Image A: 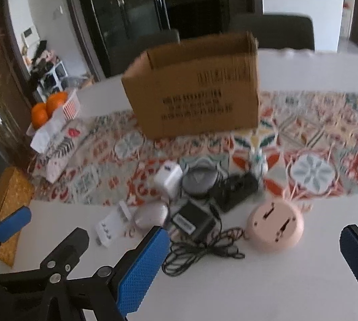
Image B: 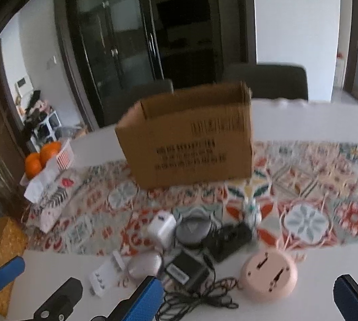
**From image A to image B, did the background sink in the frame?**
yes

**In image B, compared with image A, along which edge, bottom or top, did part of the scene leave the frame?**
bottom

